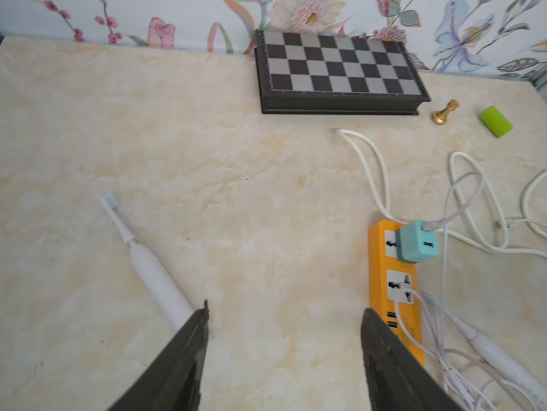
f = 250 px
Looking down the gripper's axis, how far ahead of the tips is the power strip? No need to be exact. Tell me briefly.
7in along the approach axis.
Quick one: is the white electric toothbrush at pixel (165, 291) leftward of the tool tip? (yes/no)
Yes
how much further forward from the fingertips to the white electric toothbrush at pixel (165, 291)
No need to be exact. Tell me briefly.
Roughly 5in ahead of the tips.
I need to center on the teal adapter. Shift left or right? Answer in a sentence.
The answer is right.
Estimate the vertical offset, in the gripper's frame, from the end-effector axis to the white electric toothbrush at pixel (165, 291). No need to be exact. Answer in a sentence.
Move the gripper 5in down.
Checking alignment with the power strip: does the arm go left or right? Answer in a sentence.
For the power strip, it's right.
